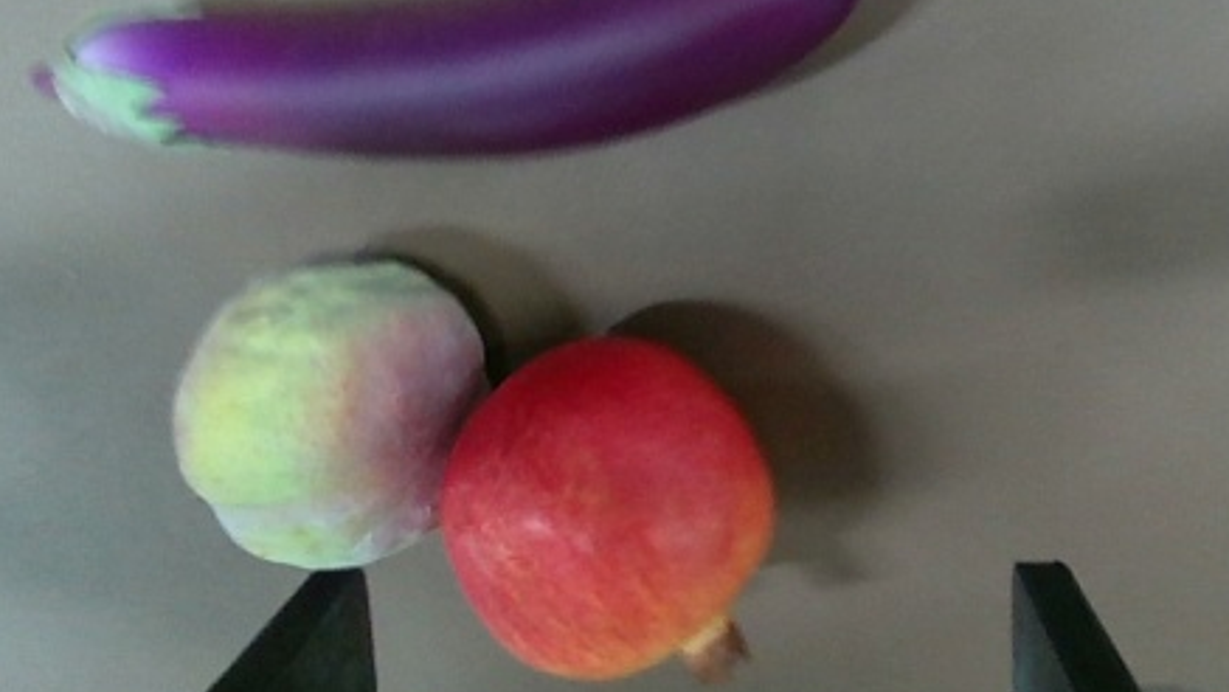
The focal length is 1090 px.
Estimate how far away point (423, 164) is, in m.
0.289
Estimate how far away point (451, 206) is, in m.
0.290
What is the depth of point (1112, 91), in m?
0.227
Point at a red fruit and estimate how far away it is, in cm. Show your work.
Position in the image: (606, 496)
Edge pixels: (602, 677), (609, 339)
Apparent span = √((609 − 602)² + (677 − 339)²) = 338 px
True span ≈ 7.4 cm
Distance = focal length × true span / apparent span = 1090 × 7.4 / 338 = 23.9 cm
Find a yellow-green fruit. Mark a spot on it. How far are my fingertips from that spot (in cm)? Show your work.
Where the fingertips would meet: pixel (694, 589), depth ≈ 16.4 cm
Yellow-green fruit: pixel (330, 386), depth ≈ 24.5 cm
Ahead = object depth − fingertip depth = 24.5 − 16.4 = 8.1 cm
Right of the fingertips ≈ -8.8 cm
Down from the fingertips ≈ -1.6 cm
Total distance = √(ahead² + right² + down²) = √(8.1² + (-8.8)² + (-1.6)²) = 12.1 cm
